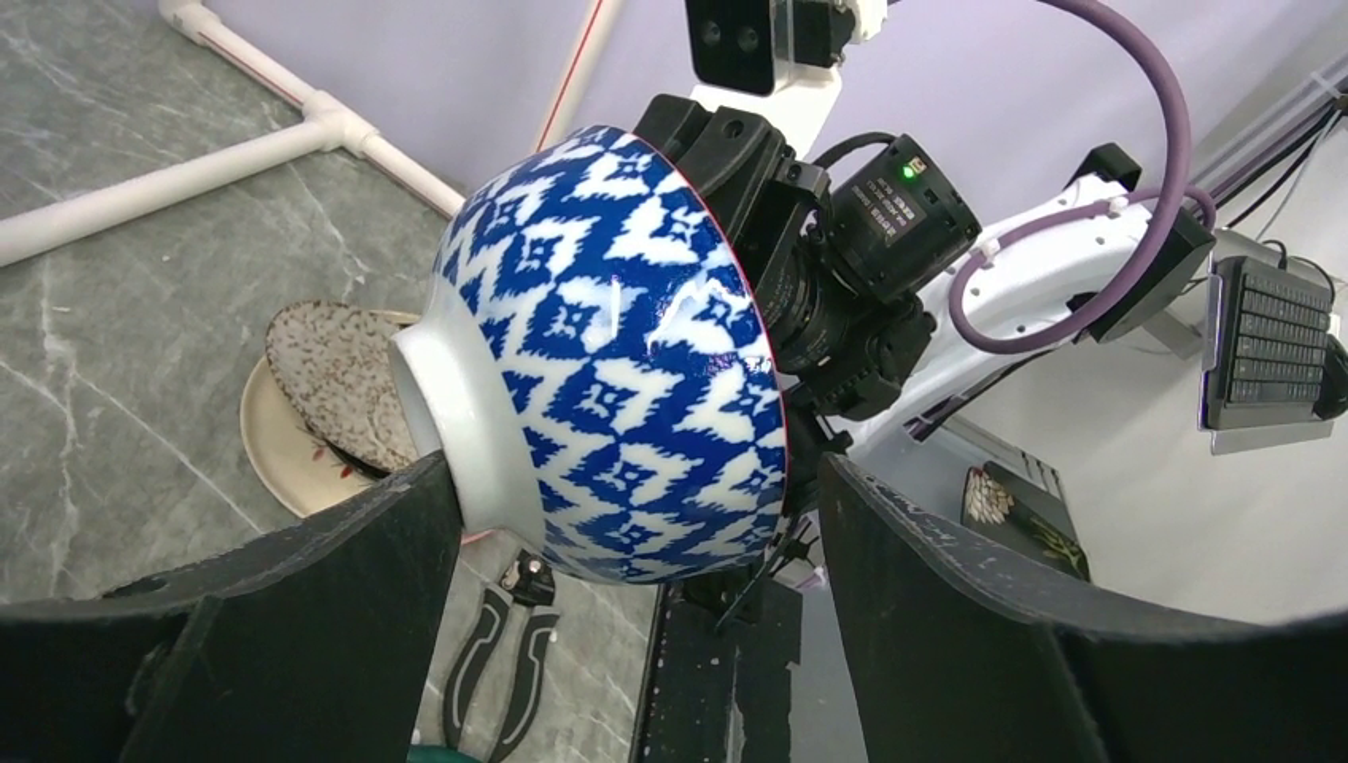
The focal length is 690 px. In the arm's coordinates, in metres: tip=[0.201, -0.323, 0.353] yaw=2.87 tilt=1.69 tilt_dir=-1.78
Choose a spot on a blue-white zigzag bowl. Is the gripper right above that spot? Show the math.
Blue-white zigzag bowl: at (587, 377)
Spot straight below the gripper: (644, 466)
Offset right in the image ≈ -0.022 m
Offset up in the image ≈ -0.003 m
Image right, in the arm's axes = (cos(yaw), sin(yaw)) = (cos(2.87), sin(2.87)) = (-0.963, 0.268)
Image up, in the arm's axes = (-sin(yaw), cos(yaw)) = (-0.268, -0.963)
Move = offset right * image right + offset up * image up = -0.022 * (-0.963, 0.268) + (-0.003) * (-0.268, -0.963) = (0.022, -0.003) m
Goal = tip + move = (0.201, -0.323) + (0.022, -0.003) = (0.223, -0.326) m
Distance to move = sqrt(0.022^2 + (-0.003)^2) = 0.022 m
Lined up (within 0.02 m)? 0.022 >= 0.02, so no
